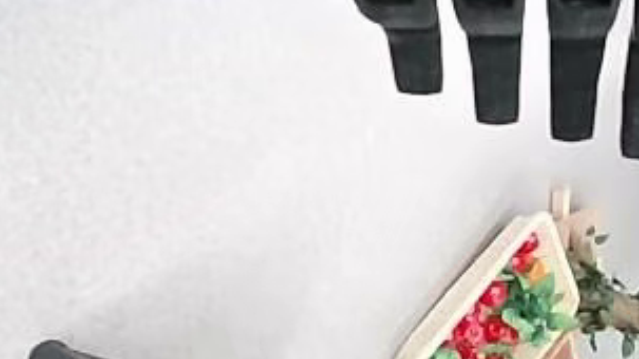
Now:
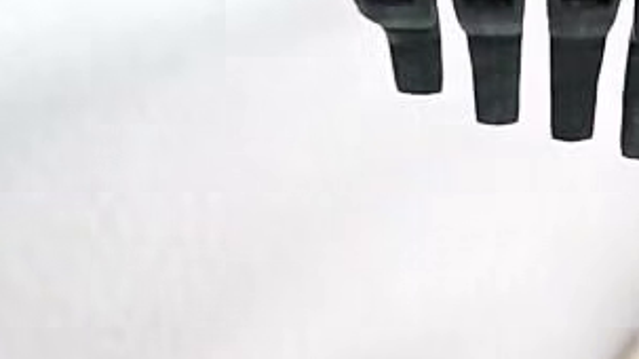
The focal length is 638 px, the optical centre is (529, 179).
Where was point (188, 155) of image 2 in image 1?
out of view
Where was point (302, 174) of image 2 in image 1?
[102, 53]
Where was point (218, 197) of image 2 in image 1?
out of view
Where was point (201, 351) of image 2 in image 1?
out of view
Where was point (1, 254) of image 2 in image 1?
out of view
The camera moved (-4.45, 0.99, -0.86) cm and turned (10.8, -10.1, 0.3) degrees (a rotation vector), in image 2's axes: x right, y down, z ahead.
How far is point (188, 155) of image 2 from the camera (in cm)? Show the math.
Same point in image 1: out of view, so can't triangulate
Depth by eye ~ 56.7 cm
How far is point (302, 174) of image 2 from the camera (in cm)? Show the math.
Same point in image 1: (102, 53)
Lens distortion: small
With the camera's turn undone = (102, 53) rotated by (-10.8, 10.1, -0.3) degrees = (255, 183)
Parallax in x = 255 - 302 = -47 px
Pixels from centre = 255 - 529 = -274 px
Depth = (focal length * move right - pixels from centre * move ahead) / parallax = (638 * (-4.45) - (-274) * (-0.86)) / (-47) = (-2839.1 - 235.64) / (-47) = -3074.74 / (-47) = 65.4 cm
